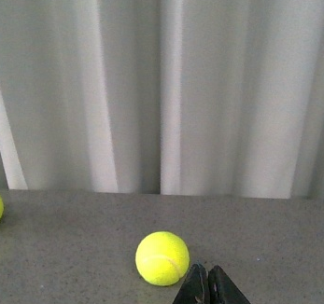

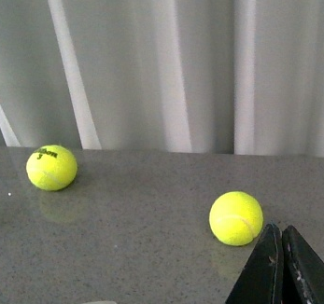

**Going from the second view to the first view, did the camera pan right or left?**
right

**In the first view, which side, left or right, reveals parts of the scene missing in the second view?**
right

